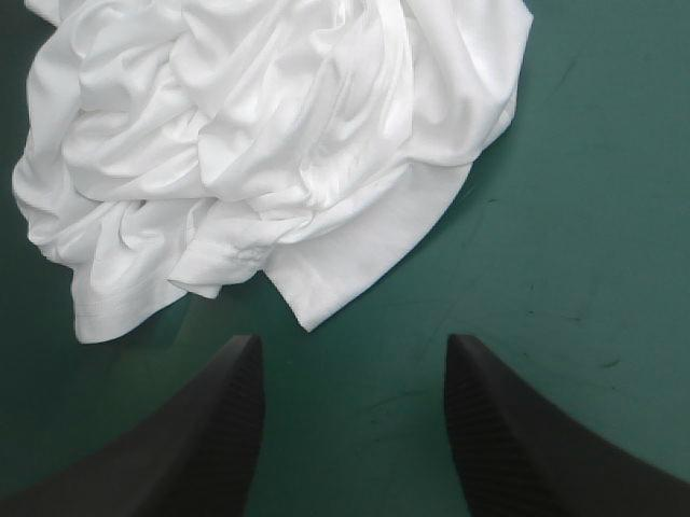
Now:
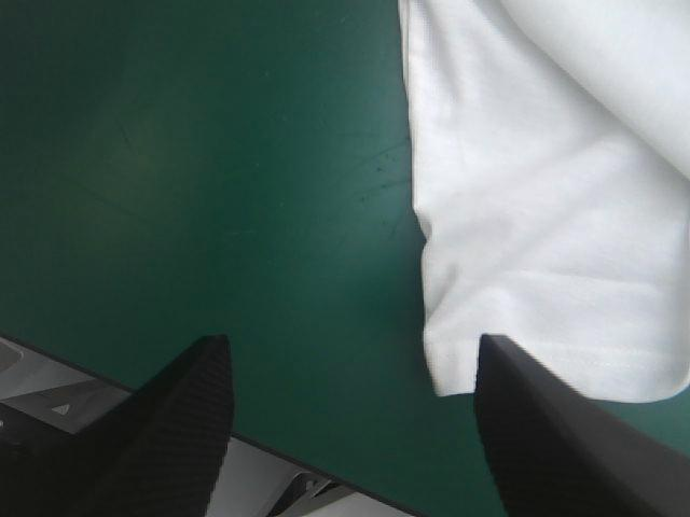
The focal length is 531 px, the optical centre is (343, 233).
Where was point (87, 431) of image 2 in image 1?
on the gripper
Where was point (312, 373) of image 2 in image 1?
out of view
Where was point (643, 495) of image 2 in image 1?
on the gripper
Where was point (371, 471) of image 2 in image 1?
out of view
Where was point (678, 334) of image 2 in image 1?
out of view
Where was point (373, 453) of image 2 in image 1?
out of view
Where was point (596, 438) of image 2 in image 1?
on the gripper
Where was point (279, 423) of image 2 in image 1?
out of view
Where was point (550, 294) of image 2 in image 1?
out of view
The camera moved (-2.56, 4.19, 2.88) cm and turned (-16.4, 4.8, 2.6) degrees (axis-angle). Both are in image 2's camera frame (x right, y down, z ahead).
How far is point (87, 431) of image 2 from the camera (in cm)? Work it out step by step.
Match in image 1: it moves with the camera, so can't triangulate
Depth by eye ≈ 8.1 cm
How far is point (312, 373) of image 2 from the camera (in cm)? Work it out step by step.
Match in image 1: out of view, so can't triangulate
Depth by eye ≈ 25.5 cm
